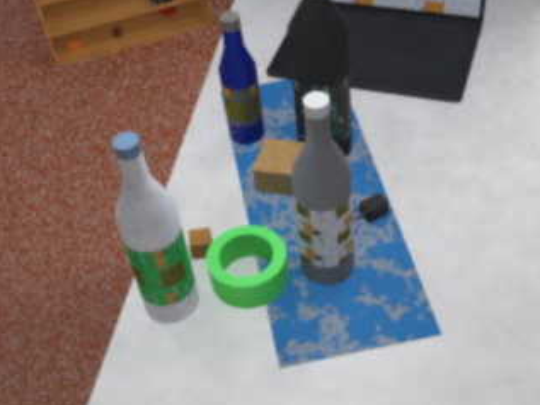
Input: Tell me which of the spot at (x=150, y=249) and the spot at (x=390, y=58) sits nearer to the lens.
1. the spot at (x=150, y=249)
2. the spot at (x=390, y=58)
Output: 1
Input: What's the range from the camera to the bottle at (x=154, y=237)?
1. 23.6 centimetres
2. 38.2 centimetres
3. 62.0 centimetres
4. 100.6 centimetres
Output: 4
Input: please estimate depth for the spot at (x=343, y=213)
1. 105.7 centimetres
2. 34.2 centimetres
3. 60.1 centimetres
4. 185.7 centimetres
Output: 1
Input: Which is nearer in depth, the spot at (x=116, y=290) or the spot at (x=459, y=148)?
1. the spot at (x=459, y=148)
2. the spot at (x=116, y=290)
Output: 1
